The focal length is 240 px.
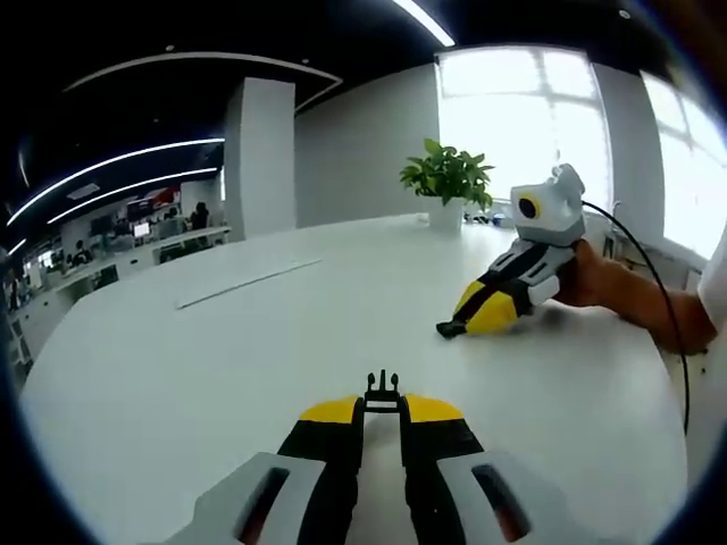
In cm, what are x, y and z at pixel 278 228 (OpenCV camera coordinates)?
(-106.0, -61.7, 249.9)

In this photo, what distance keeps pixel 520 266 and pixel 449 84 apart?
2.666 m

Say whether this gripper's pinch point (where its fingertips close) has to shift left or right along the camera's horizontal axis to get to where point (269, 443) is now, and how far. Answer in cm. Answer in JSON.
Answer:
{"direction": "left", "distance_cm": 5.4}

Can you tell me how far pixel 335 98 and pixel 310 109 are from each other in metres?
0.552

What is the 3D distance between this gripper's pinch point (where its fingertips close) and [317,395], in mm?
43

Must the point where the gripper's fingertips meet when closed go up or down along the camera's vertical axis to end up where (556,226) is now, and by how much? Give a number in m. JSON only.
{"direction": "up", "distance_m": 0.105}

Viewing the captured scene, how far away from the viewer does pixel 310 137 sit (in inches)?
119.50

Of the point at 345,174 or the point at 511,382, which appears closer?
the point at 511,382

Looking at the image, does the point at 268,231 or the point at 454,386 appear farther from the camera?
the point at 268,231

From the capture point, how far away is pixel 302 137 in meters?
3.138

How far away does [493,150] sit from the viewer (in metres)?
1.799

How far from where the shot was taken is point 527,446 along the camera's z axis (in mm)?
88

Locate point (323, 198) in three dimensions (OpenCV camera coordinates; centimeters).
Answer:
(-71.6, -121.8, 321.5)

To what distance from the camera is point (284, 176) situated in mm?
2387

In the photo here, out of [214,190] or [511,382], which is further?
[214,190]

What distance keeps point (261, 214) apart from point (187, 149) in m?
3.212

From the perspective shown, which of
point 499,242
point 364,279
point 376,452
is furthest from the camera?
point 499,242

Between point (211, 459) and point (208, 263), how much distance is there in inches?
20.00

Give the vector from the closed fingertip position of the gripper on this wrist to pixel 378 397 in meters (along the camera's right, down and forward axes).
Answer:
(0.005, 0.008, -0.011)

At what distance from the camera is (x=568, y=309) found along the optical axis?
0.747ft

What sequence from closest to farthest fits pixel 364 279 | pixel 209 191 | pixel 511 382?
1. pixel 511 382
2. pixel 364 279
3. pixel 209 191

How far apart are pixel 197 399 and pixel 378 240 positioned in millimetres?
563

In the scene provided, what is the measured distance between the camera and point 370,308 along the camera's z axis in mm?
258

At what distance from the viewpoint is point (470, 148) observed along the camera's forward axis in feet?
6.328

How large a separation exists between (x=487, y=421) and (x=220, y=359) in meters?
0.204

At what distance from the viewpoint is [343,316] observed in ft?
0.796

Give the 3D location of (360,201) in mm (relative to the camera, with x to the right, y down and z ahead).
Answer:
(-159, -1011, 2834)
